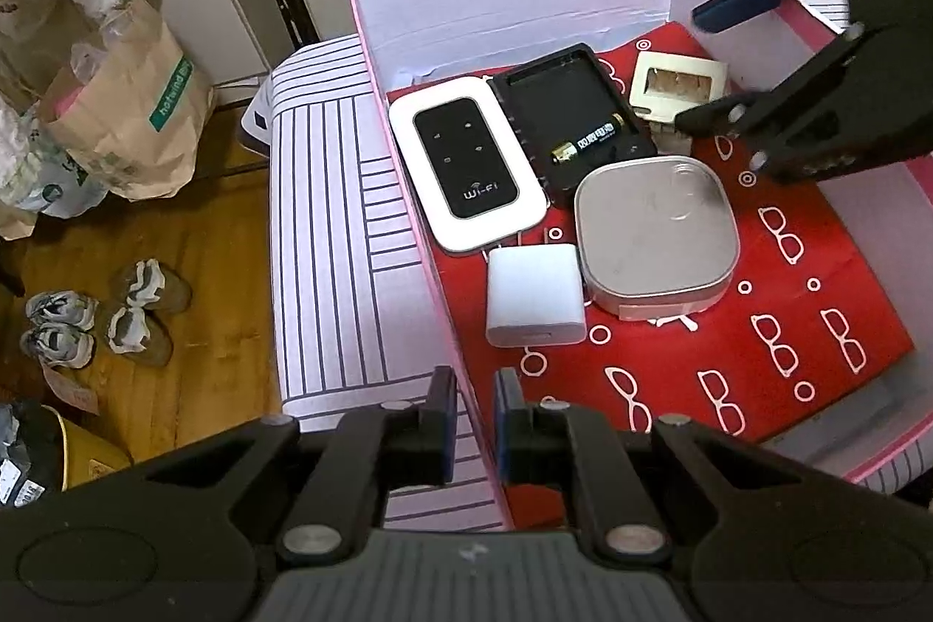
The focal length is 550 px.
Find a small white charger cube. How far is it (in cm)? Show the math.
Location: (534, 284)
Opposite edges: (530, 245), (536, 345)
Size in pixels = sqrt((536 - 530)^2 + (345 - 245)^2) = 100 px
Real size: about 4.5 cm
Depth = focal length * real size / size in pixels = 550 * 4.5 / 100 = 24.8 cm
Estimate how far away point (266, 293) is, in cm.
106.6
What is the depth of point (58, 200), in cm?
95.4
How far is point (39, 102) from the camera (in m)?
0.826
